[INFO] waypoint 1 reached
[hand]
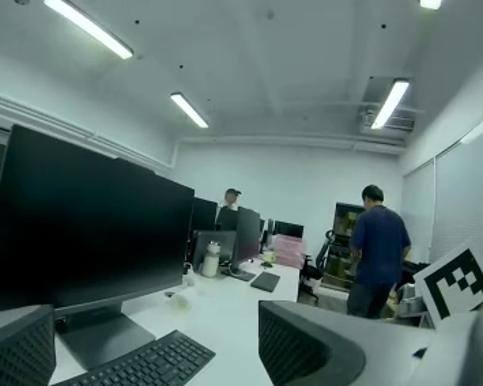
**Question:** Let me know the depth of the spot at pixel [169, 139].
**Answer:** About 4.72m.

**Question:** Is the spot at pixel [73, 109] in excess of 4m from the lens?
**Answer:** No.

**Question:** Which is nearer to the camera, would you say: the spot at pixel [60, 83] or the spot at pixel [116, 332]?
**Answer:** The spot at pixel [116, 332].

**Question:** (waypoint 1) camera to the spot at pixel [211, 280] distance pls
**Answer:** About 1.08m.

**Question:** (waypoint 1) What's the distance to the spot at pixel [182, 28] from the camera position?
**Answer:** About 2.25m.

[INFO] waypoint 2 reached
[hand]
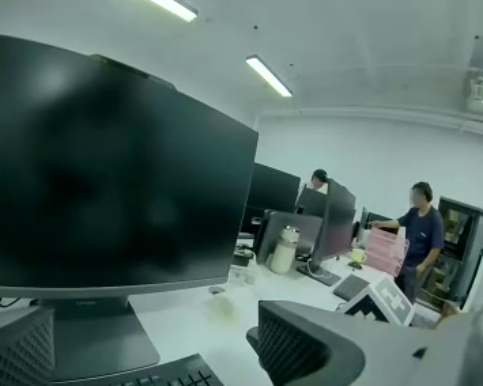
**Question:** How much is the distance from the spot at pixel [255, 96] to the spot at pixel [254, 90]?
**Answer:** About 0.18m.

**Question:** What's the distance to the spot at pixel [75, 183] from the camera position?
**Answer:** About 0.18m.

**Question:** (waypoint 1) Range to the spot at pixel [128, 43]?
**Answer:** About 2.32m.

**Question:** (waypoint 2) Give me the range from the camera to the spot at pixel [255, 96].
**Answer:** About 4.54m.

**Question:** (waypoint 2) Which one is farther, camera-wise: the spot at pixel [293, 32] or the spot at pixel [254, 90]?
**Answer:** The spot at pixel [254, 90].

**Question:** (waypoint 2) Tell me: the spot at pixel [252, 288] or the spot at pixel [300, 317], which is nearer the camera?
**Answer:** The spot at pixel [300, 317].

